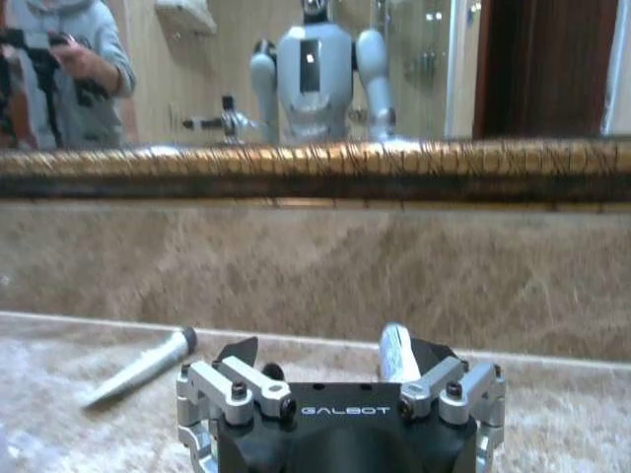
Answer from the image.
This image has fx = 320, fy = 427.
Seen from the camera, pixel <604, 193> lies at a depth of 0.311 m.
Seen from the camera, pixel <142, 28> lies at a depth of 1.831 m.
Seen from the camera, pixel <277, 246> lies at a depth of 0.386 m.
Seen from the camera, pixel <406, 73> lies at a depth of 2.313 m.
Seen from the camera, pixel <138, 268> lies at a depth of 0.426 m.
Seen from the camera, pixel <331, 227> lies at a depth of 0.371 m.
